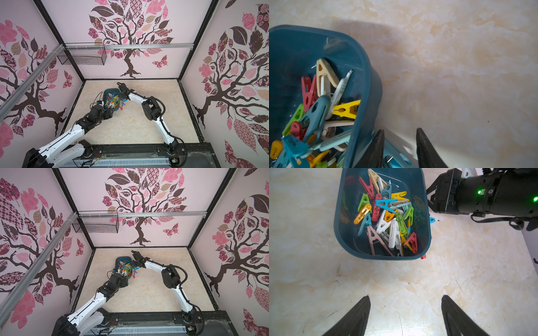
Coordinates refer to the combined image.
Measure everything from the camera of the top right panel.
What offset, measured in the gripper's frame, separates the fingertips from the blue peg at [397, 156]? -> Left: 0.5 cm, down: 3.6 cm, forward: 0.0 cm.
